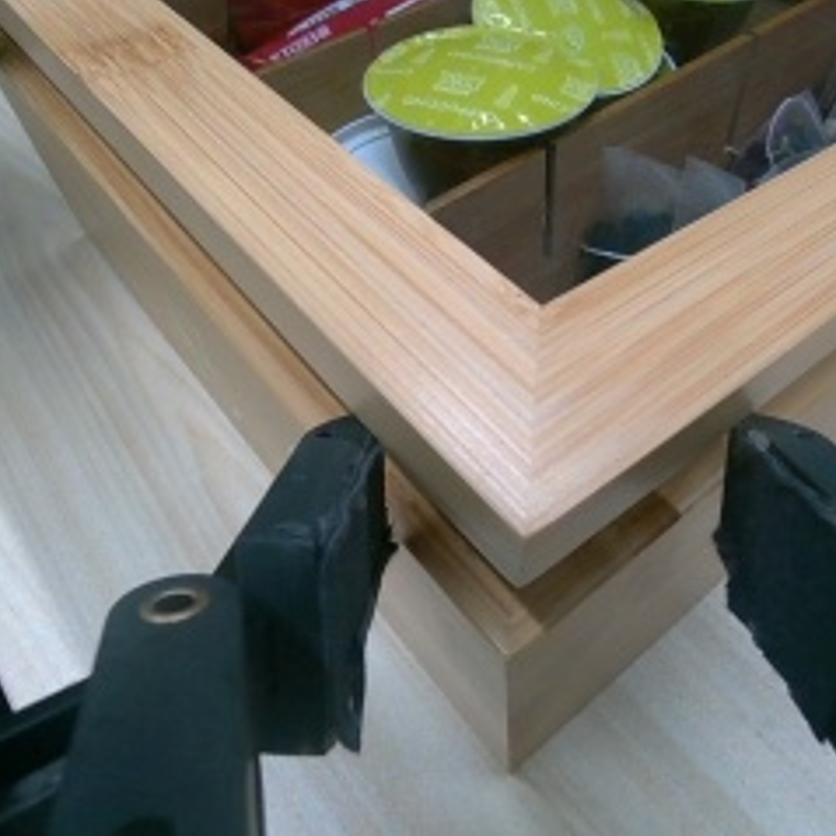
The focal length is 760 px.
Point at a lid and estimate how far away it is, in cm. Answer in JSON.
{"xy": [470, 85], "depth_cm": 16.7}
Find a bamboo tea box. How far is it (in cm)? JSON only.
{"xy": [547, 386], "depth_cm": 7.9}
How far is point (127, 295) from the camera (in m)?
0.248
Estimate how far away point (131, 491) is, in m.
0.204
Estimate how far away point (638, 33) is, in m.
0.206
